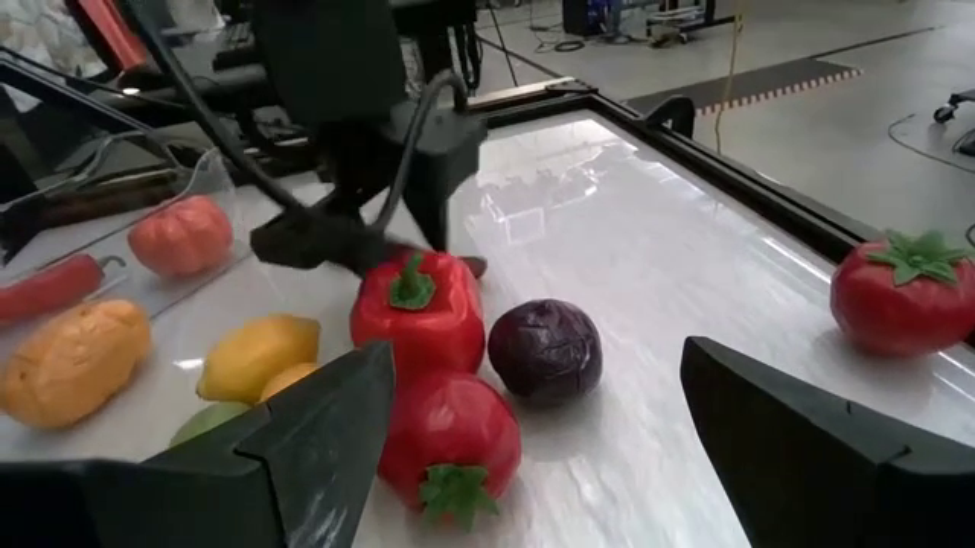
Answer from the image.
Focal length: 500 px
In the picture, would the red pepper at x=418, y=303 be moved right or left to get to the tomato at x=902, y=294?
right
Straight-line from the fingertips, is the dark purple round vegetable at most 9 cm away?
no
